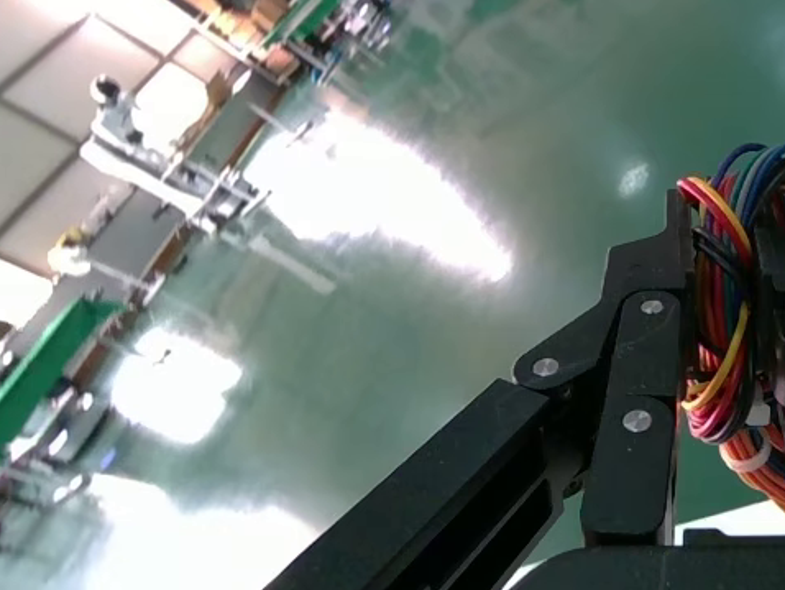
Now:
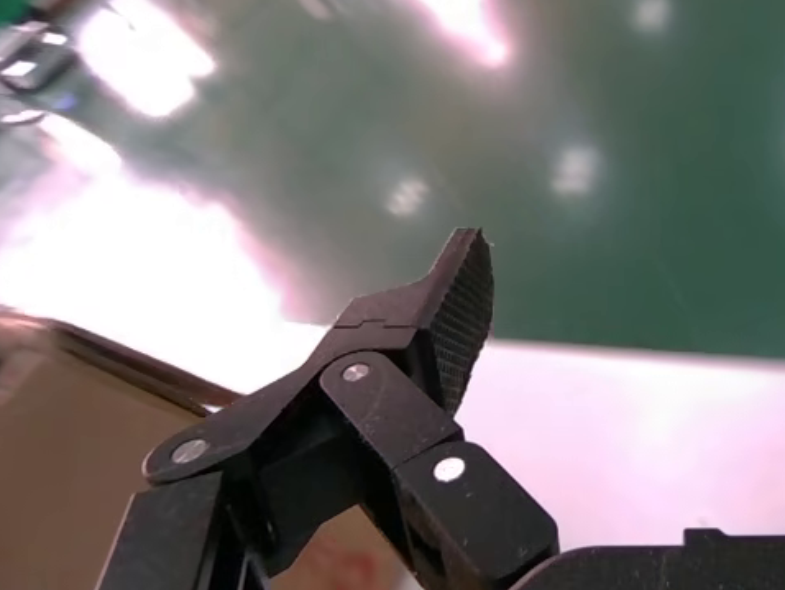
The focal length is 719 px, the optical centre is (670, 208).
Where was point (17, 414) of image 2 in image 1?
out of view
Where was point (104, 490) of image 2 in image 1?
out of view
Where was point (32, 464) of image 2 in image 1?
out of view
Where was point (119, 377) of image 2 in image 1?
out of view
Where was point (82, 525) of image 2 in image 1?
out of view
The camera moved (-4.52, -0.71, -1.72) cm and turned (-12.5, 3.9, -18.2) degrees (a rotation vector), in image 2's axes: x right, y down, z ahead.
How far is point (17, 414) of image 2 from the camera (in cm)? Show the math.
Same point in image 1: out of view, so can't triangulate
Depth ≈ 30.5 cm
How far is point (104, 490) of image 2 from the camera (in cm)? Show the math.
Same point in image 1: out of view, so can't triangulate
Depth ≈ 32.5 cm
